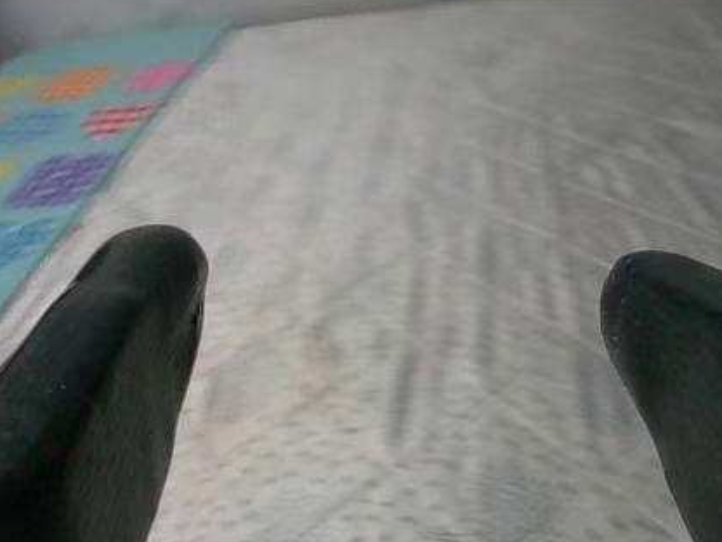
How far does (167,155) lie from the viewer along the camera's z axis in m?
0.999

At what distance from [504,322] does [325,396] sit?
16.9 cm

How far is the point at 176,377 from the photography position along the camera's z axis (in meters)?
0.094

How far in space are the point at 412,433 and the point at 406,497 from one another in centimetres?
5.5

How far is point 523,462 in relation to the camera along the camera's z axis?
0.511 metres

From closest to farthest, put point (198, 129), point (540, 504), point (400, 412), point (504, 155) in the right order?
point (540, 504), point (400, 412), point (504, 155), point (198, 129)

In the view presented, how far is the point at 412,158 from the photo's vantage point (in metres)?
0.870

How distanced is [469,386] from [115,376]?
1.712 ft

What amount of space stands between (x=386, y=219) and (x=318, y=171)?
0.500 feet

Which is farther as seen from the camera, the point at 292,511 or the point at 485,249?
the point at 485,249

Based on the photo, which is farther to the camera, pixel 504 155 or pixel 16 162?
pixel 16 162

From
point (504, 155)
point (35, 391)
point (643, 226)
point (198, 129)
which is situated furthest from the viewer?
point (198, 129)

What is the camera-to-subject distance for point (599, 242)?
0.689 metres

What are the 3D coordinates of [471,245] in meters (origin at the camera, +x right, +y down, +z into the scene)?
(0.113, -0.026, 0.716)

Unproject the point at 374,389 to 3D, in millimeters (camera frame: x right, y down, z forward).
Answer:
(11, 97, 588)

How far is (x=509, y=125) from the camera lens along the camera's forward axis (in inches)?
35.45

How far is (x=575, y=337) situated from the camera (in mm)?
595

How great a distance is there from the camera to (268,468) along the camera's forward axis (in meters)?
0.546

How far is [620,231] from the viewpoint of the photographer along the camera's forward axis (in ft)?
2.283

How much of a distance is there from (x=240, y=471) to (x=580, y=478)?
0.818 feet

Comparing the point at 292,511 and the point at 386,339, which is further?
the point at 386,339

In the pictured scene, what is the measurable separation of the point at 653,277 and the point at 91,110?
1.225 metres

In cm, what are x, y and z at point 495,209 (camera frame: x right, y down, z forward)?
(14.6, -6.7, 75.9)
